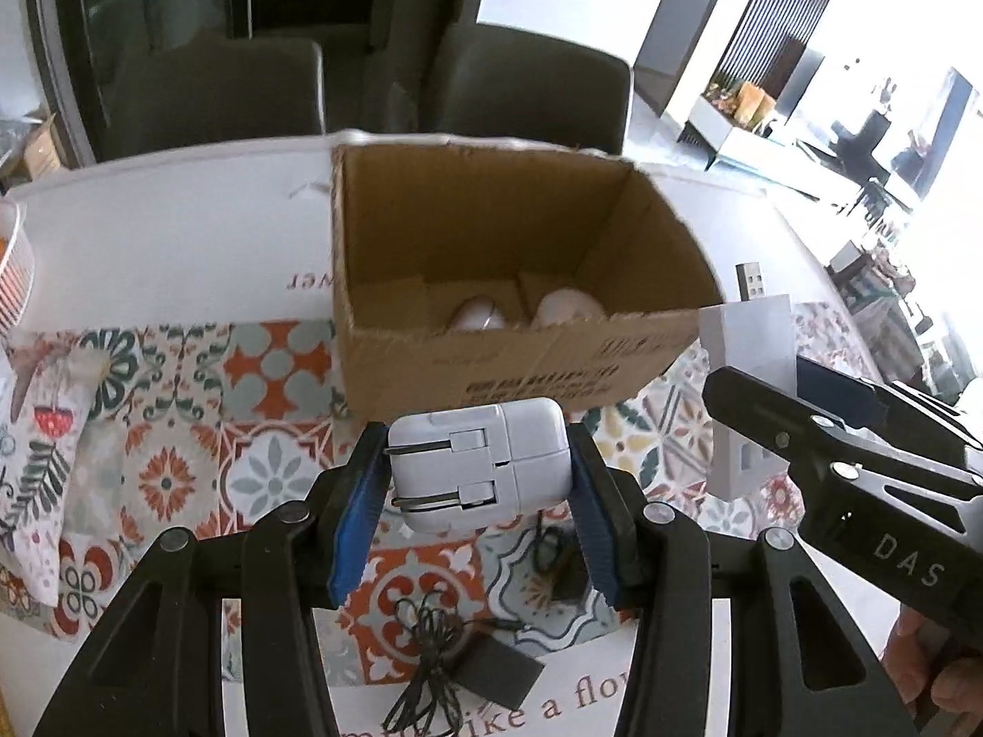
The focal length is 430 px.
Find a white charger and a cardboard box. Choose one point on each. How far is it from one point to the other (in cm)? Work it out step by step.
White charger: pixel (466, 468), depth: about 9.6 cm
Cardboard box: pixel (432, 225), depth: about 32.3 cm
Offset in the image plane: about 11.6 cm
Depth offset = 32.3 - 9.6 = 22.7 cm
Total distance = sqrt(offset in the image plane^2 + depth offset^2) = sqrt(11.6^2 + 22.7^2) = 25.5 cm
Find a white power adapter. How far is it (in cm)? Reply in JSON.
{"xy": [750, 335], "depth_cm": 13.1}
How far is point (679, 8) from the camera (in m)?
2.43
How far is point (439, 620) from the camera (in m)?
0.23
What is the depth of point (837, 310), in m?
0.55
